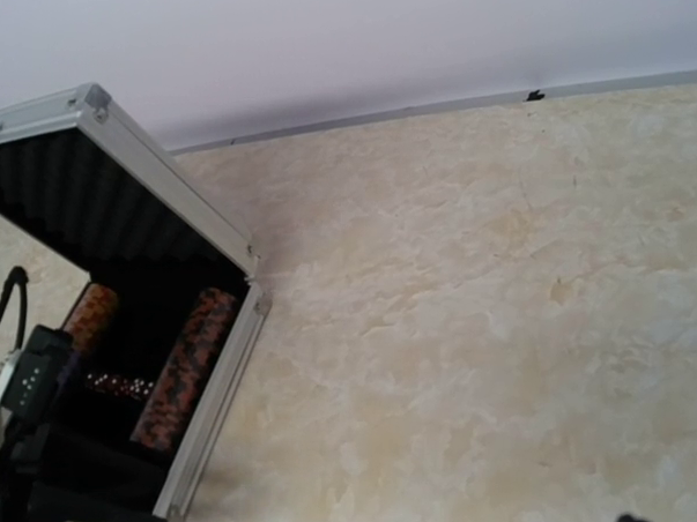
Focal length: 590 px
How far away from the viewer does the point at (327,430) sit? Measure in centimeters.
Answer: 40.4 cm
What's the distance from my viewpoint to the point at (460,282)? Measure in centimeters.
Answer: 45.0 cm
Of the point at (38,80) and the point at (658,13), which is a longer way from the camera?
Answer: The point at (38,80)
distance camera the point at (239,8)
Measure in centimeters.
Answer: 58.1 cm
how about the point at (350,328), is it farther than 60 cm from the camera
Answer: Nope
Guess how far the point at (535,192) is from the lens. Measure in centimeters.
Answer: 48.3 cm
